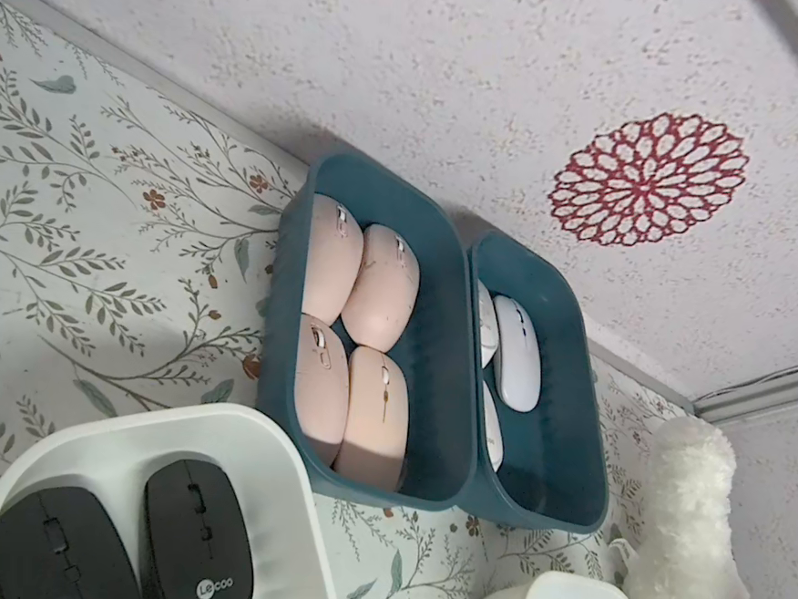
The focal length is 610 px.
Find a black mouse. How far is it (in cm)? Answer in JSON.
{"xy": [195, 530], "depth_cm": 33.4}
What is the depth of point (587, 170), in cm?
56.6
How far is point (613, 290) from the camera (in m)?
0.718
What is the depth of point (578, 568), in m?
0.578
